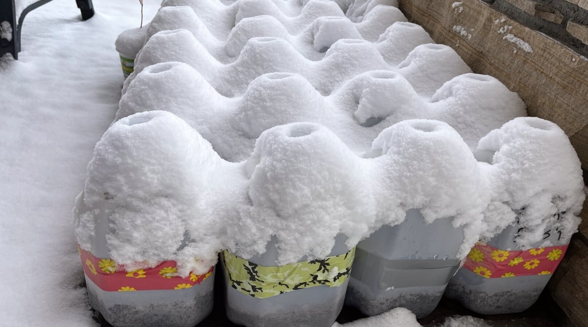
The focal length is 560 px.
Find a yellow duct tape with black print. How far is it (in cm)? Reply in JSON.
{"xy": [285, 274], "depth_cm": 63.2}
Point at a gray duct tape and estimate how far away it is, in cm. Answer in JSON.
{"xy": [402, 271], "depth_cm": 68.5}
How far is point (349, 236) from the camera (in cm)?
62.2
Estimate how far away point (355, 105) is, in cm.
82.6
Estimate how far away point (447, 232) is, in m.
0.65
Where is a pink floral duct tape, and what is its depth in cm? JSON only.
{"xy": [136, 277], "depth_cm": 62.5}
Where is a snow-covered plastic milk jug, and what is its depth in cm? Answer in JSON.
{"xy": [420, 230], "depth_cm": 65.1}
